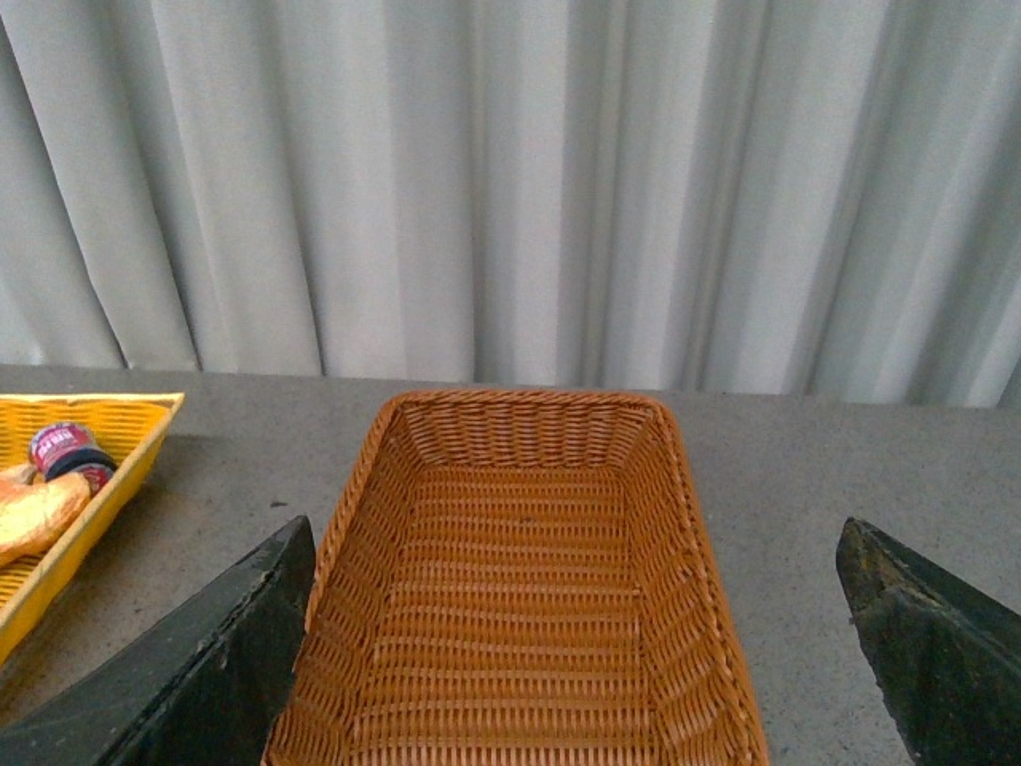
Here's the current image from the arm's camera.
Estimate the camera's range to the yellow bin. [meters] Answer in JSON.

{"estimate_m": 0.553}

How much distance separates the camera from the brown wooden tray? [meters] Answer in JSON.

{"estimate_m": 0.445}

